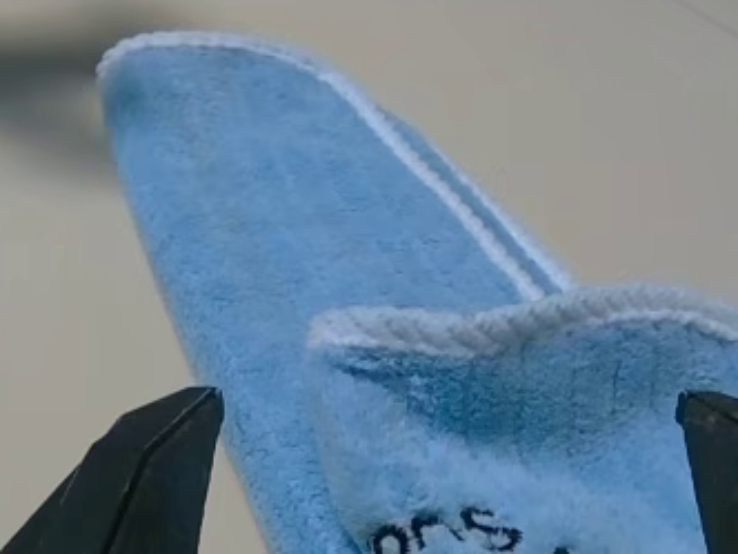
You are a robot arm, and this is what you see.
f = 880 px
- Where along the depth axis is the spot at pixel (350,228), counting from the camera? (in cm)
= 29.8
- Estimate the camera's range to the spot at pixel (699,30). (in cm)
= 54.3
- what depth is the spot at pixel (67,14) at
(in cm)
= 43.8
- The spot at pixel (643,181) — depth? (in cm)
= 37.9
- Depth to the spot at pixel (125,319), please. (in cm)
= 26.2
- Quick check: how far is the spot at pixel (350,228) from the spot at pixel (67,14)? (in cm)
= 22.9
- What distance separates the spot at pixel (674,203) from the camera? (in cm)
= 36.6
